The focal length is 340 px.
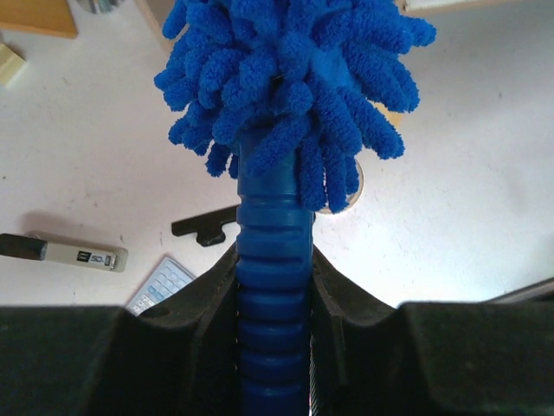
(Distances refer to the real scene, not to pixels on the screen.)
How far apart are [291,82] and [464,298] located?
1.468ft

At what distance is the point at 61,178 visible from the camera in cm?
48.6

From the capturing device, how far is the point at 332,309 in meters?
0.08

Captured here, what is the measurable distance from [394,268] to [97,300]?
0.40 meters

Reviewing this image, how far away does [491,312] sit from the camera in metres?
0.03

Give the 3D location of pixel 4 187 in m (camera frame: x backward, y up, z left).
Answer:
(-0.488, 0.029, 0.395)

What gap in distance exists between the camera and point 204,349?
0.209 feet

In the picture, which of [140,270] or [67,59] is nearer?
[140,270]

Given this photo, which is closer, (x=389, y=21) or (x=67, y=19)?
(x=389, y=21)

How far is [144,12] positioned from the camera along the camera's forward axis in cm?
31.5

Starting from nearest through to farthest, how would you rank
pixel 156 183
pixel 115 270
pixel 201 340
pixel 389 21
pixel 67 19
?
pixel 201 340
pixel 389 21
pixel 115 270
pixel 156 183
pixel 67 19

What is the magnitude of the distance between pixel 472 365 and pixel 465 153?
50.5 cm

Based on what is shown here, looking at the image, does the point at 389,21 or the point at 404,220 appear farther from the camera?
the point at 404,220

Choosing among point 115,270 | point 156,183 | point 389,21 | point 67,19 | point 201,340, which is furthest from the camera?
point 67,19

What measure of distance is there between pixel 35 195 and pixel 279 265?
51.5 cm

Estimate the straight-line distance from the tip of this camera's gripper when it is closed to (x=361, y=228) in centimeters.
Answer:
32.9

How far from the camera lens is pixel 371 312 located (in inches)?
2.95

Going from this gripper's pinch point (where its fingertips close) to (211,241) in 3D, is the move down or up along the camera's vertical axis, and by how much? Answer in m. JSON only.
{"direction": "down", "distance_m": 0.027}

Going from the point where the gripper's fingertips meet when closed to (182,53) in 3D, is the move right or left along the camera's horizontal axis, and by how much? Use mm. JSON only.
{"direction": "left", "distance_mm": 28}

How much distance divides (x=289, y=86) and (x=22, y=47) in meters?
0.62

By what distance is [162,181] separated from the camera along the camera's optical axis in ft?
1.57

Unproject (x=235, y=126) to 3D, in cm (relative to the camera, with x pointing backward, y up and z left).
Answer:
(-10.0, 2.4, 1.2)

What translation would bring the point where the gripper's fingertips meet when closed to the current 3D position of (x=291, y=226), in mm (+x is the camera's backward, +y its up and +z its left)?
(43, 12, -6)

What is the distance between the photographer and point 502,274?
1.446 ft

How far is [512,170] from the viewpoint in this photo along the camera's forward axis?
1.507 feet

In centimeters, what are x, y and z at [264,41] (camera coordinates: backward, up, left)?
(-9.6, 4.7, 0.4)

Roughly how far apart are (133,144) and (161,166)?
0.179ft
